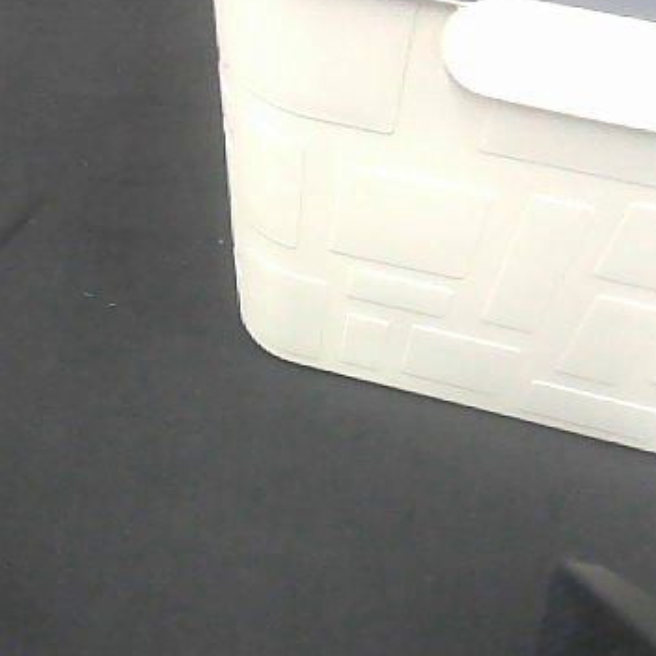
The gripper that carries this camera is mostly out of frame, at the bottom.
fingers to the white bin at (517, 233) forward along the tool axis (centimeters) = 18
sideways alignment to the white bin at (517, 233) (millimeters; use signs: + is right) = 89
